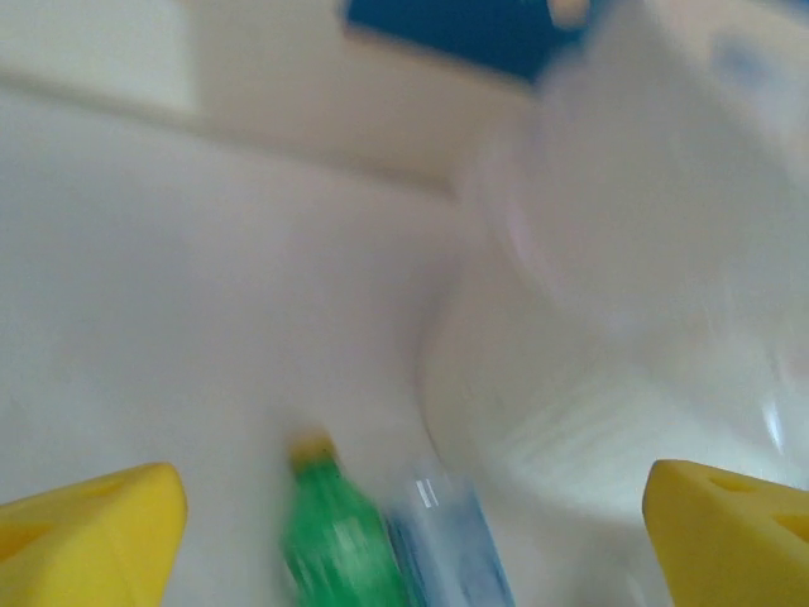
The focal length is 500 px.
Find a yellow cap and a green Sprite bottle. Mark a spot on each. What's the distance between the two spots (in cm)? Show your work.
Yellow cap: pixel (312, 448), depth ≈ 30.6 cm
Green Sprite bottle: pixel (338, 553), depth ≈ 26.1 cm
Difference across the image ≈ 4.8 cm
Depth difference = 30.6 - 26.1 = 4.5 cm
Distance = √(difference across the image² + depth difference²) = √(4.8² + 4.5²) = 6.6 cm
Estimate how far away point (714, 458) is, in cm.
21.5
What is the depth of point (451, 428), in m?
0.35
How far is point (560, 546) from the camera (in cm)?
36.4
